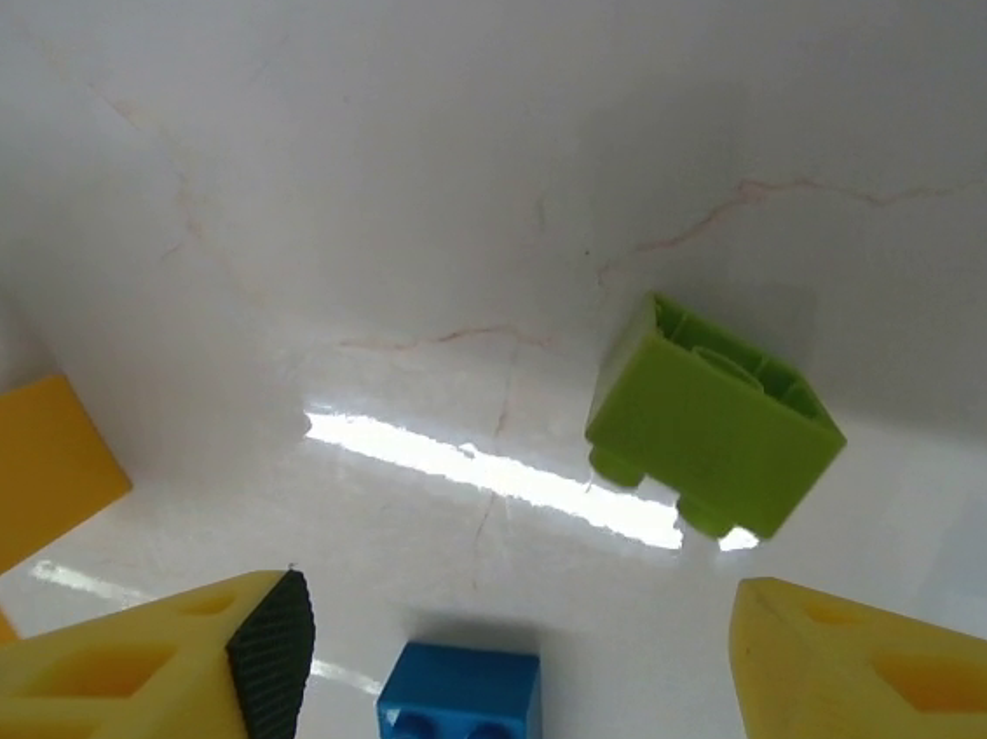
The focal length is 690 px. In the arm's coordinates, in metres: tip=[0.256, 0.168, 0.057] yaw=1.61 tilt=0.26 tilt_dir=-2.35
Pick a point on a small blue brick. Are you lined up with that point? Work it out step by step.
Small blue brick: at (461, 718)
Where the gripper would land: (559, 467)
Gap right in the image ≈ -0.017 m
Gap up in the image ≈ -0.047 m
Image right, in the arm's axes = (cos(yaw), sin(yaw)) = (cos(1.61), sin(1.61)) = (-0.039, 0.999)
Image up, in the arm's axes = (-sin(yaw), cos(yaw)) = (-0.999, -0.039)
Move = gap right * image right + gap up * image up = -0.017 * (-0.039, 0.999) + (-0.047) * (-0.999, -0.039) = (0.048, -0.015) m
Goal = tip + move = (0.256, 0.168) + (0.048, -0.015) = (0.304, 0.153) m
Length of the move = sqrt(0.048^2 + (-0.015)^2) = 0.050 m
Lined up (within 0.02 m)? 0.050 >= 0.02, so no
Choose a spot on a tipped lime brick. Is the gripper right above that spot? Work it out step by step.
Tipped lime brick: at (714, 417)
Where the gripper would land: (559, 467)
Gap right in the image ≈ 0.025 m
Gap up in the image ≈ 0.025 m
Image right, in the arm's axes = (cos(yaw), sin(yaw)) = (cos(1.61), sin(1.61)) = (-0.039, 0.999)
Image up, in the arm's axes = (-sin(yaw), cos(yaw)) = (-0.999, -0.039)
Move = gap right * image right + gap up * image up = 0.025 * (-0.039, 0.999) + 0.025 * (-0.999, -0.039) = (-0.026, 0.024) m
Goal = tip + move = (0.256, 0.168) + (-0.026, 0.024) = (0.230, 0.192) m
Length of the move = sqrt((-0.026)^2 + 0.024^2) = 0.035 m
Lined up (within 0.02 m)? 0.035 >= 0.02, so no
